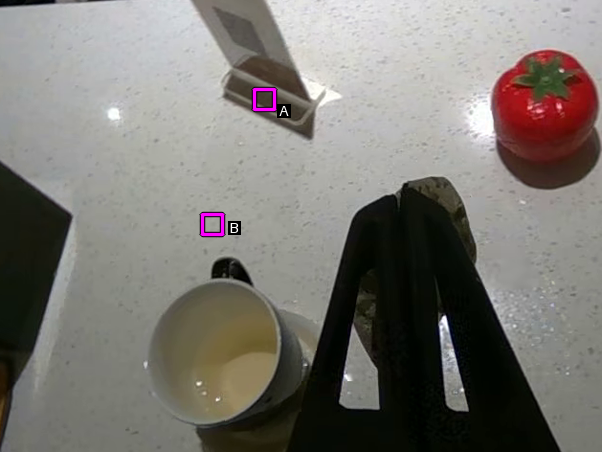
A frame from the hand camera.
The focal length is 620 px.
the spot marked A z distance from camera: 58 cm
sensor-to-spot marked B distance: 54 cm
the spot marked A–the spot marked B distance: 13 cm
